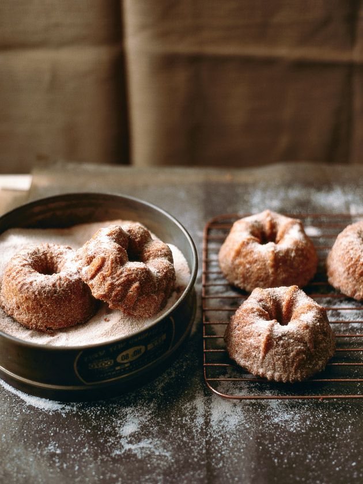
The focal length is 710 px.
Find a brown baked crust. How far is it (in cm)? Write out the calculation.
Position in the image: (280, 335)
Edges: (228, 325), (334, 344)
Apparent size = sqrt((334 - 228)**2 + (344 - 325)**2) = 108 px
Real size ~ 9.3 cm
Distance = focal length * real size / apparent size = 710 * 9.3 / 108 = 61.1 cm
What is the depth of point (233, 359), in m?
0.628
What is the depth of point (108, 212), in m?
0.739
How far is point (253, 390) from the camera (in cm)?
60.9
